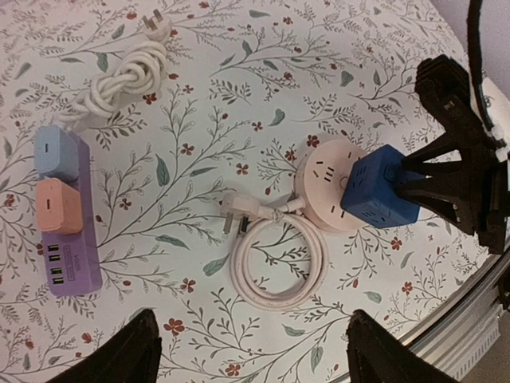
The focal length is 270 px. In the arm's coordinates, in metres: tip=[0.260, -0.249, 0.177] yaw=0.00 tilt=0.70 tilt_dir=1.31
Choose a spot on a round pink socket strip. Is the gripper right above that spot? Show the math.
Round pink socket strip: at (323, 179)
Where the gripper would land: (216, 280)
Error right in the picture: about 0.105 m
Error up in the picture: about 0.102 m
Picture right, in the arm's axes = (cos(yaw), sin(yaw)) = (cos(0.00), sin(0.00)) = (1.000, 0.000)
Picture up, in the arm's axes = (-sin(yaw), cos(yaw)) = (0.000, 1.000)
Move = error right * picture right + error up * picture up = 0.105 * (1.000, 0.000) + 0.102 * (0.000, 1.000) = (0.105, 0.102) m
Target = tip + move = (0.260, -0.249) + (0.105, 0.102) = (0.365, -0.147) m
Distance to move = sqrt(0.105^2 + 0.102^2) = 0.146 m
Lined up (within 0.02 m)? 0.146 >= 0.02, so no
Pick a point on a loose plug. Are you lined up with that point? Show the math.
Loose plug: at (241, 204)
Where the gripper would land: (216, 280)
Error right in the picture: about 0.019 m
Error up in the picture: about 0.072 m
Picture right, in the arm's axes = (cos(yaw), sin(yaw)) = (cos(0.00), sin(0.00)) = (1.000, 0.000)
Picture up, in the arm's axes = (-sin(yaw), cos(yaw)) = (0.000, 1.000)
Move = error right * picture right + error up * picture up = 0.019 * (1.000, 0.000) + 0.072 * (0.000, 1.000) = (0.019, 0.072) m
Target = tip + move = (0.260, -0.249) + (0.019, 0.072) = (0.279, -0.177) m
Distance to move = sqrt(0.019^2 + 0.072^2) = 0.074 m
Lined up (within 0.02 m)? 0.074 >= 0.02, so no
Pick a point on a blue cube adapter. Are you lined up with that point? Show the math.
Blue cube adapter: at (374, 187)
Where the gripper would land: (216, 280)
Error right in the picture: about 0.127 m
Error up in the picture: about 0.081 m
Picture right, in the arm's axes = (cos(yaw), sin(yaw)) = (cos(0.00), sin(0.00)) = (1.000, 0.000)
Picture up, in the arm's axes = (-sin(yaw), cos(yaw)) = (0.000, 1.000)
Move = error right * picture right + error up * picture up = 0.127 * (1.000, 0.000) + 0.081 * (0.000, 1.000) = (0.127, 0.081) m
Target = tip + move = (0.260, -0.249) + (0.127, 0.081) = (0.387, -0.168) m
Distance to move = sqrt(0.127^2 + 0.081^2) = 0.151 m
Lined up (within 0.02 m)? 0.151 >= 0.02, so no
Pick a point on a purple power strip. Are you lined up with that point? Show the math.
Purple power strip: at (68, 256)
Where the gripper would land: (216, 280)
Error right in the picture: about -0.143 m
Error up in the picture: about 0.015 m
Picture right, in the arm's axes = (cos(yaw), sin(yaw)) = (cos(0.00), sin(0.00)) = (1.000, 0.000)
Picture up, in the arm's axes = (-sin(yaw), cos(yaw)) = (0.000, 1.000)
Move = error right * picture right + error up * picture up = -0.143 * (1.000, 0.000) + 0.015 * (0.000, 1.000) = (-0.143, 0.015) m
Target = tip + move = (0.260, -0.249) + (-0.143, 0.015) = (0.117, -0.234) m
Distance to move = sqrt((-0.143)^2 + 0.015^2) = 0.144 m
Lined up (within 0.02 m)? 0.144 >= 0.02, so no
